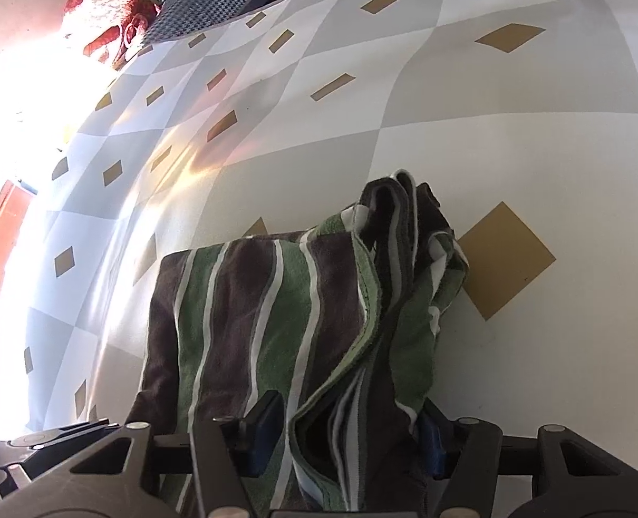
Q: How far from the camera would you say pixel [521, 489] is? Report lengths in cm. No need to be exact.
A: 11 centimeters
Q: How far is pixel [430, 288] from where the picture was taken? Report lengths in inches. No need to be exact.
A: 5 inches
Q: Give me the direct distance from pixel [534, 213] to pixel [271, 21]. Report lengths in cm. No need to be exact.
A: 68 centimeters
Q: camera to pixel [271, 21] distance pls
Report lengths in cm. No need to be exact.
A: 65 centimeters
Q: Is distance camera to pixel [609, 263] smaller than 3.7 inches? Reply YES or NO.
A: NO
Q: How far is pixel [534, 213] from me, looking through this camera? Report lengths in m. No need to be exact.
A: 0.17 meters
